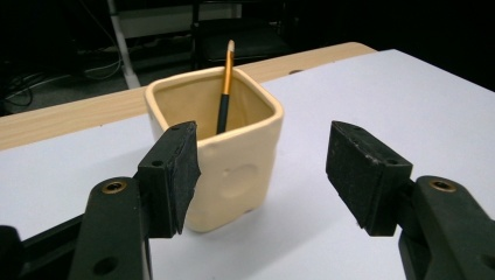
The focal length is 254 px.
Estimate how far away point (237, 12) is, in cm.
167.7
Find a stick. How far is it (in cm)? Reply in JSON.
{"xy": [225, 94], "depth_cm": 20.6}
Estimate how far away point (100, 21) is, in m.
1.59
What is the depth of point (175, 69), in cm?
172.6
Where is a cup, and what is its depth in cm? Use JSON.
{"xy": [234, 157], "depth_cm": 16.5}
